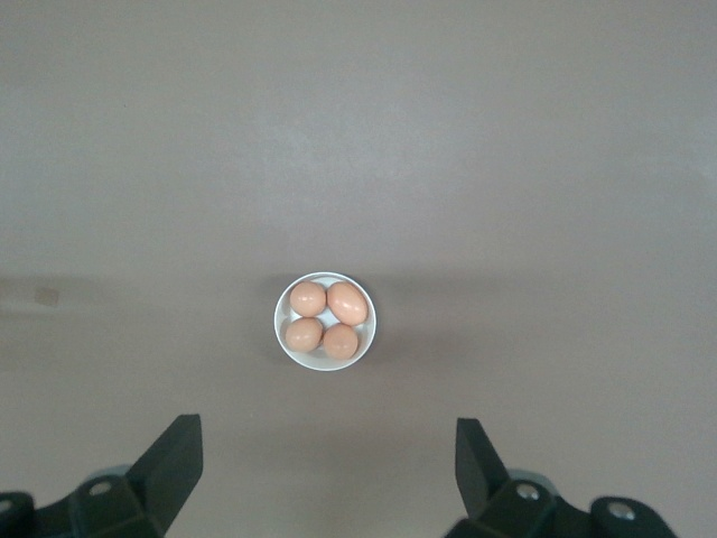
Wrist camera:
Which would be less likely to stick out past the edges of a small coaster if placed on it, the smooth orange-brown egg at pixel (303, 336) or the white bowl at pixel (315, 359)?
the smooth orange-brown egg
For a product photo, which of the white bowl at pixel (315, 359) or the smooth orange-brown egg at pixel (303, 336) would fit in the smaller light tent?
the smooth orange-brown egg
